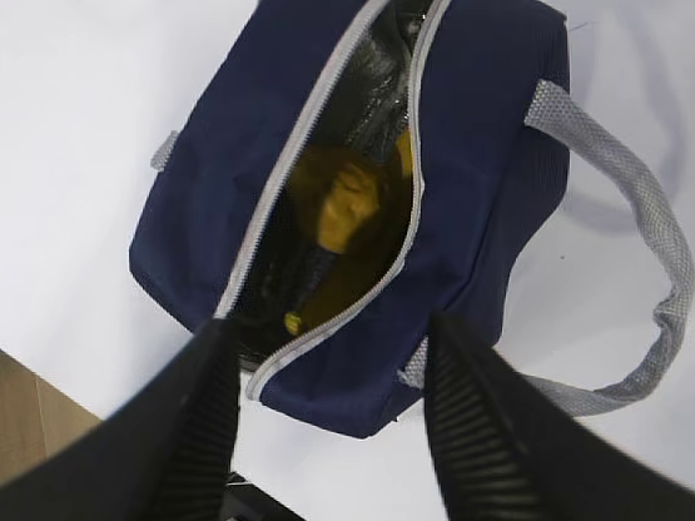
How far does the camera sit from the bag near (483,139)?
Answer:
approx. 9.4 in
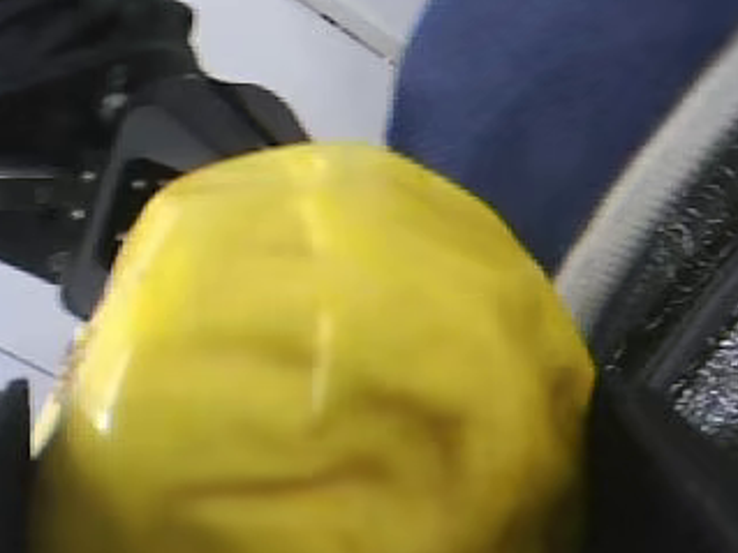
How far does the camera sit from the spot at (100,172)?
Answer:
approx. 9.5 in
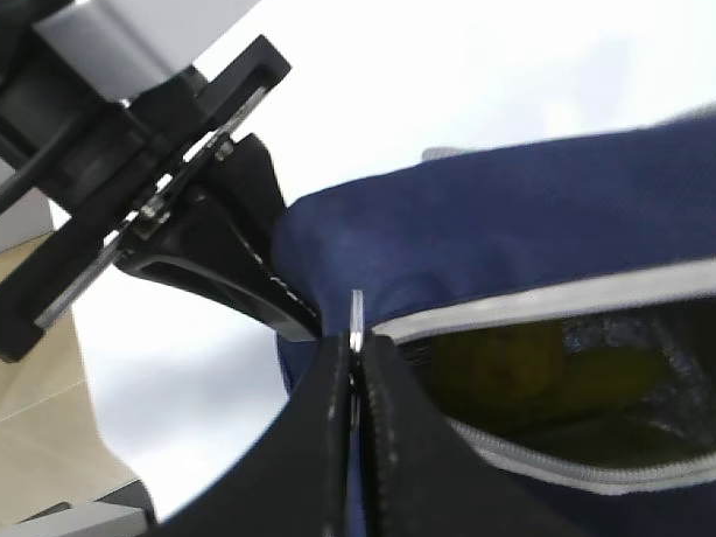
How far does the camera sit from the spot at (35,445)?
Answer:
approx. 49.7 in
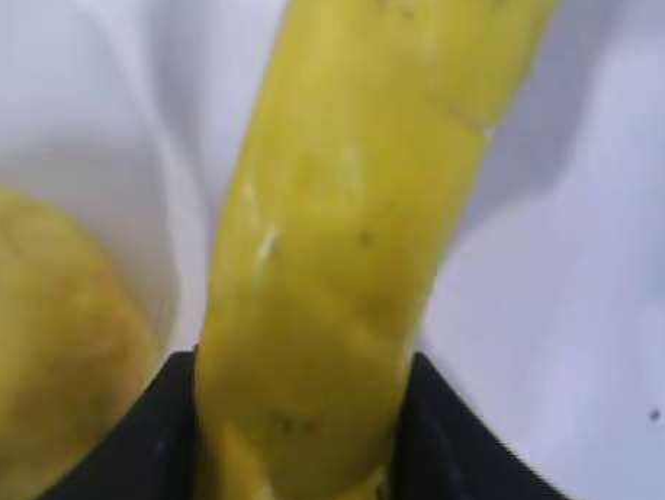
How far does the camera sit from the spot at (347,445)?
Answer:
approx. 3.9 in
